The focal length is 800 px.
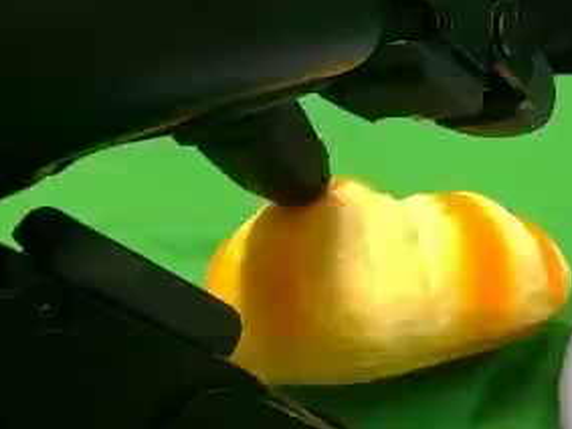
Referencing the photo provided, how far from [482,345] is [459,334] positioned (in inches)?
0.41

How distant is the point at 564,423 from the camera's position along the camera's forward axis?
0.17 meters

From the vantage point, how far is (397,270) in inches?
7.39

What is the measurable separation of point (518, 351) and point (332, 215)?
83mm

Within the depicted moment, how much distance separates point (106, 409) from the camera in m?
0.09

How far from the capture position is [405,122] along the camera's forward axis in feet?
1.42

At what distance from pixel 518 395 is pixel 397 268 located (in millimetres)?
58

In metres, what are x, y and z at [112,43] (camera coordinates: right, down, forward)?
(-0.014, -0.014, 0.069)

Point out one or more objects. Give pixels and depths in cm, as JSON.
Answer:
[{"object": "bread roll", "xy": [389, 284], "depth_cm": 18.6}]

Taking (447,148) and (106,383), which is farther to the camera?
(447,148)

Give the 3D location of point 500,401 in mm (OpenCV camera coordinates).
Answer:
(59, 52, 212)

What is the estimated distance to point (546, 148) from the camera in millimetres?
360

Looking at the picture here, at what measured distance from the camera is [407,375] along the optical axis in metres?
0.23

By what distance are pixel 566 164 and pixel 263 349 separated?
0.677 feet

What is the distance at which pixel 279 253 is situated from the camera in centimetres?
18.8

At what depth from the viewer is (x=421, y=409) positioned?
0.22 metres
